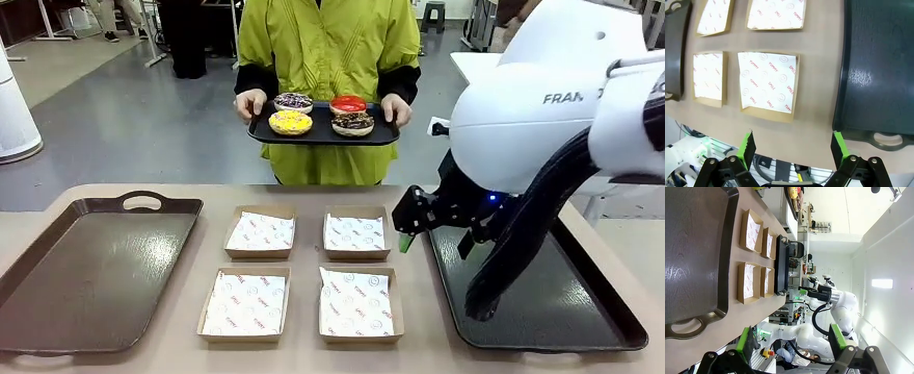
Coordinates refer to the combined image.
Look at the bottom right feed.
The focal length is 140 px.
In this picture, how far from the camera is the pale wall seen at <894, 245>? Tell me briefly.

7.2 ft, roughly.

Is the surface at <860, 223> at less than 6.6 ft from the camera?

nope

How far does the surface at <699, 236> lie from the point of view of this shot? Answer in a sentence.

The depth is 0.9 ft.

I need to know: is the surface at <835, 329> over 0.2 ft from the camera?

yep

